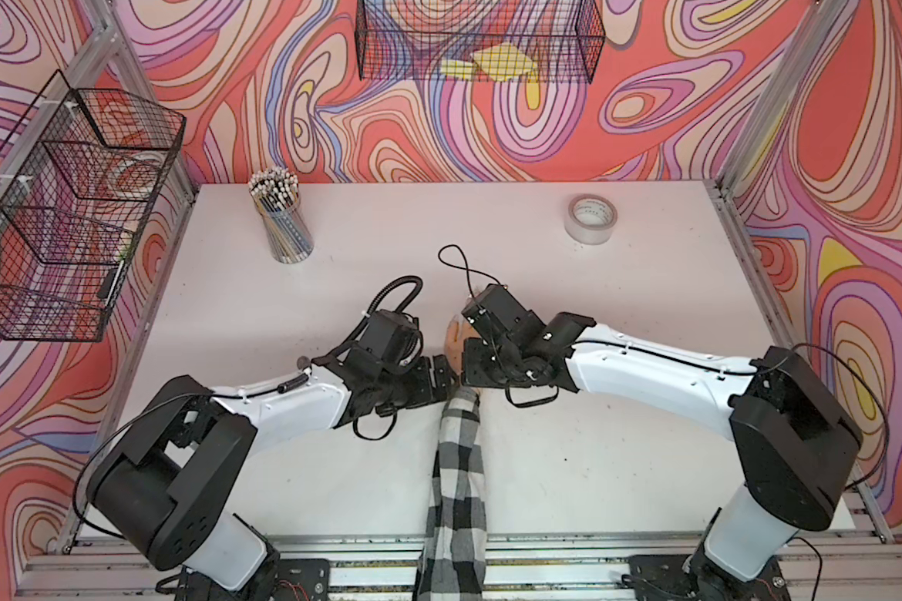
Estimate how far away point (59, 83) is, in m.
0.824
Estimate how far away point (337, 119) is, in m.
1.144
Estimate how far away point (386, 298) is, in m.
0.738
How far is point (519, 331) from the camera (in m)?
0.681
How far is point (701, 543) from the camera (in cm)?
66.2
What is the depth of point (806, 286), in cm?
101.4
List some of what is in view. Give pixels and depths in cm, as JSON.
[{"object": "yellow sticky notes", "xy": [505, 62], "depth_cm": 93.1}, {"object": "clear tape roll", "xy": [590, 219], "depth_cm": 116.2}]
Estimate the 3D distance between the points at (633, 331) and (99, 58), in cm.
100.7
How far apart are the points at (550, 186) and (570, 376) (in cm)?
70.1
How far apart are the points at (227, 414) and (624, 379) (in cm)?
37.7
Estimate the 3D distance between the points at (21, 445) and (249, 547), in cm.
39.7
